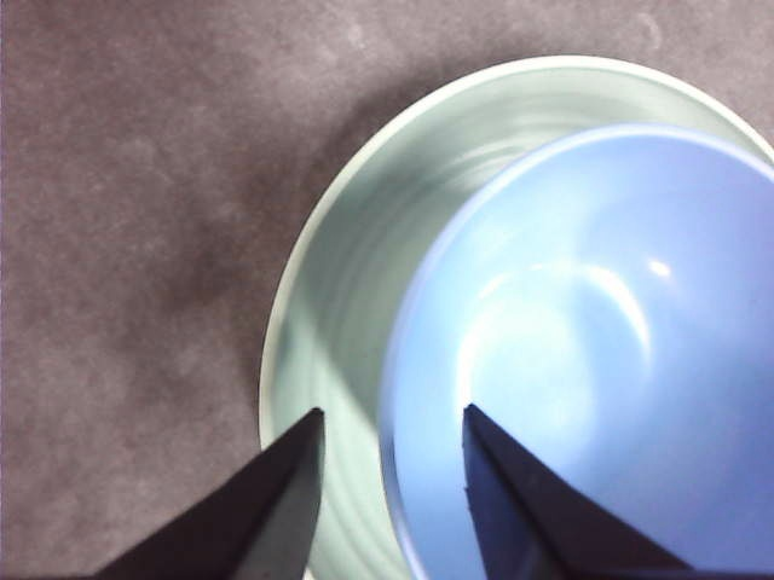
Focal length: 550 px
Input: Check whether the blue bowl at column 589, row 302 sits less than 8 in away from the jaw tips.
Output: yes
